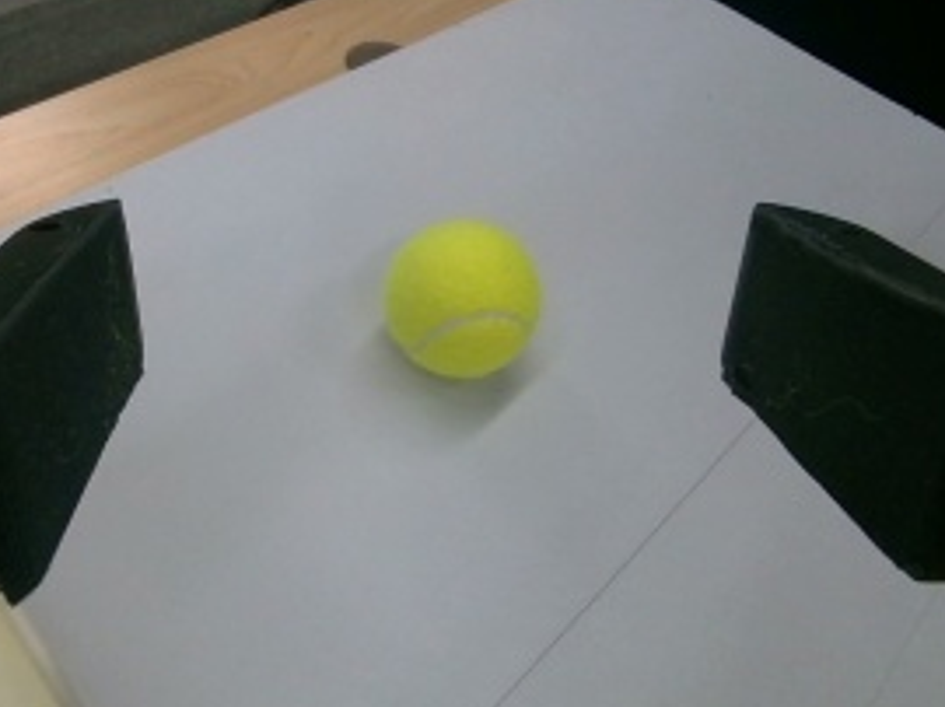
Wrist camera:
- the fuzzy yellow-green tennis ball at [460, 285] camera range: 0.295 metres
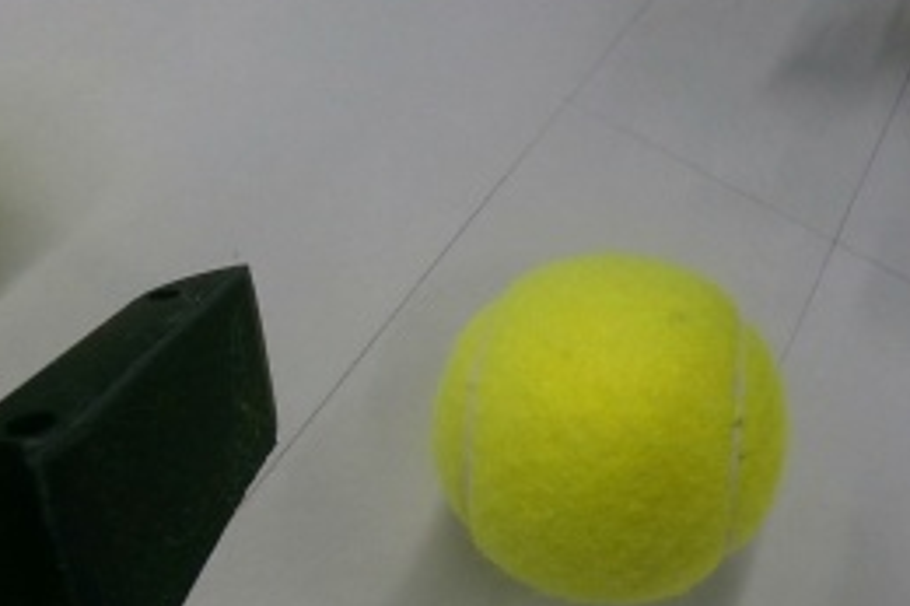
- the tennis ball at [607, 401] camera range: 0.119 metres
